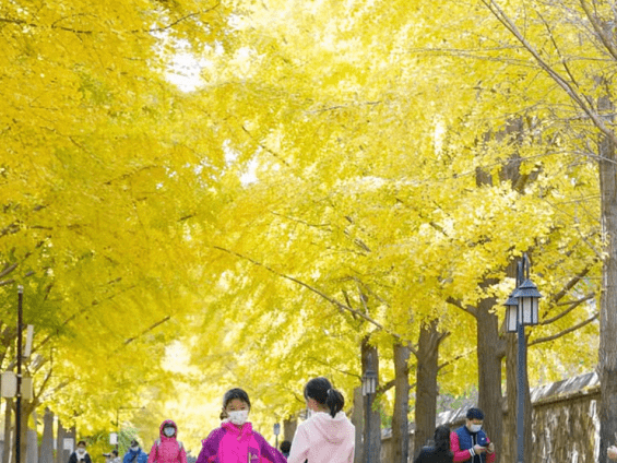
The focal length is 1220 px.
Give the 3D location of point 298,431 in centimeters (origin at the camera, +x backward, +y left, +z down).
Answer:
(-890, 7, 147)

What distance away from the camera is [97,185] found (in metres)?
15.9

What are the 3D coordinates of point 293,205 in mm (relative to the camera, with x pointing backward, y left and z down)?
(-19303, 242, -405)

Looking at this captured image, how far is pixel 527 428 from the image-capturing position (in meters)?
19.1

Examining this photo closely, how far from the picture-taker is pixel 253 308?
76.0ft

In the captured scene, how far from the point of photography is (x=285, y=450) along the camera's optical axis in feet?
83.0

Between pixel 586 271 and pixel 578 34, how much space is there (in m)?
6.17

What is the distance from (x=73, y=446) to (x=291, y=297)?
31.3 meters

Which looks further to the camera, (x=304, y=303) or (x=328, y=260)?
(x=304, y=303)

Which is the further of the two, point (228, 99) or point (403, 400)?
point (403, 400)

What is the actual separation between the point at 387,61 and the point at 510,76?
6.01ft

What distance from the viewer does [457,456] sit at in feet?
50.3

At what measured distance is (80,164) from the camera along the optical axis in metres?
16.1

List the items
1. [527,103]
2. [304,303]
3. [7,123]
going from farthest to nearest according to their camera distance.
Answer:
[304,303]
[527,103]
[7,123]

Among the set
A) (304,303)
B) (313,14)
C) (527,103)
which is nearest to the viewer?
(527,103)

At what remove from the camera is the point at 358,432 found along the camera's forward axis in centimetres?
3446

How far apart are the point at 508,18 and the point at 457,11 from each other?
4.78 feet

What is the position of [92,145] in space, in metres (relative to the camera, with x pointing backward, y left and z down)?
(-15.91, 2.82, -1.12)

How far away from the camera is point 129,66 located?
11.0 meters

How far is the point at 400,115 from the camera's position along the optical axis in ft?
47.5

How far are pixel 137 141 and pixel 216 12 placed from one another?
3.55 meters

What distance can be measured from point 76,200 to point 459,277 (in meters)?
5.06

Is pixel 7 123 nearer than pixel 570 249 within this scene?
Yes
